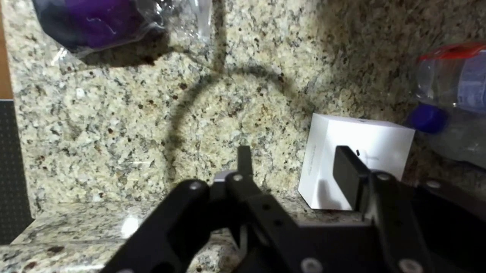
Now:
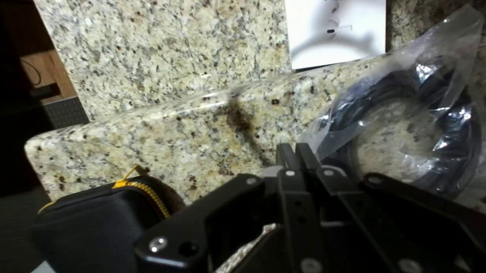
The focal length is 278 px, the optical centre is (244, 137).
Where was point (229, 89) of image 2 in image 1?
hidden
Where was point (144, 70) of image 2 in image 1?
[134, 162]
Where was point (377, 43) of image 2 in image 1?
hidden
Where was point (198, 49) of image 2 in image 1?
[208, 155]
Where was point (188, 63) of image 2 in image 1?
[191, 166]
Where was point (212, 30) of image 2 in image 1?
[229, 140]
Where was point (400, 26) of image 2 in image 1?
hidden
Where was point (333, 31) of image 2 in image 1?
hidden
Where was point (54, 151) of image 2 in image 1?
out of view
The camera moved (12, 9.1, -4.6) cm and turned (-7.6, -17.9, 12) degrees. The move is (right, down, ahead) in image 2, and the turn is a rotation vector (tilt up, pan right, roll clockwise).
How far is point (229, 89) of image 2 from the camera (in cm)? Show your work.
In image 1: hidden, so can't triangulate
Depth by eye: about 27.6 cm
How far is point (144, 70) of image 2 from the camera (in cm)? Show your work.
In image 1: (134, 162)
Lens distortion: small
Corrected for the turn = (134, 162) rotated by (7.6, 17.9, -12) degrees = (229, 137)
Shift in x = 229 - 144 = 85 px
Pixels from centre = 229 - 244 = -15 px
Depth = (focal length * move right - pixels from centre * move ahead) / shift = (278 * 12 - (-15) * (-4.6)) / 85 = (3336 - 69) / 85 = 3267 / 85 = 38.4 cm
